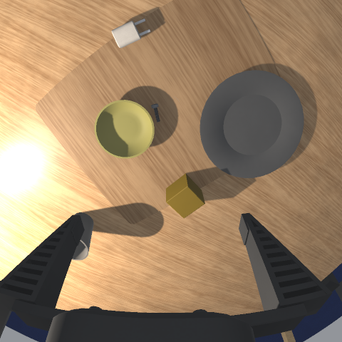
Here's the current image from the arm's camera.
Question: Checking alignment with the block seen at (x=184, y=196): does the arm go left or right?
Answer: The answer is right.

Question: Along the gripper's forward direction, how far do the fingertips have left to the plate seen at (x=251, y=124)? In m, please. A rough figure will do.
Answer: It's 0.26 m.

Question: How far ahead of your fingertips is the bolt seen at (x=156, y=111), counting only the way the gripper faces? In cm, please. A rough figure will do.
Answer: It's 25 cm.

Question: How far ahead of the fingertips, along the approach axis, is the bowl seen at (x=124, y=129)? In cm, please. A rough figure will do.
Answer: Something like 26 cm.

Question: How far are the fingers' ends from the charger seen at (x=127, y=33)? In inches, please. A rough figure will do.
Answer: The gap is 11 in.

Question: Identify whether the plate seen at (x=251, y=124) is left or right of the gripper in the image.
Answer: From what I can see, right.

